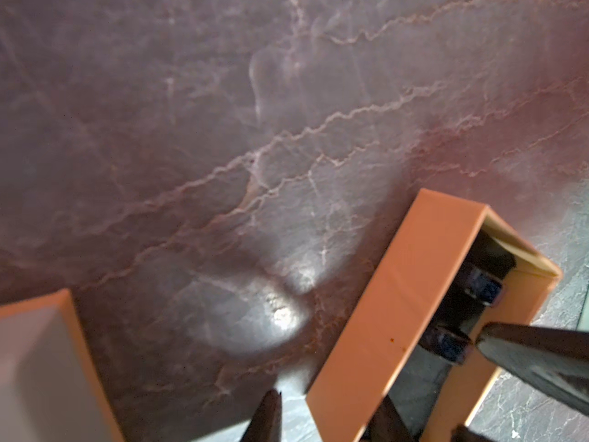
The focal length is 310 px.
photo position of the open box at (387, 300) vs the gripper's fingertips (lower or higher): Higher
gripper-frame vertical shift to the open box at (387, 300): Up 0.03 metres
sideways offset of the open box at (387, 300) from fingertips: Right 0.02 metres
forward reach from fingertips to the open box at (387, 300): 0.01 metres
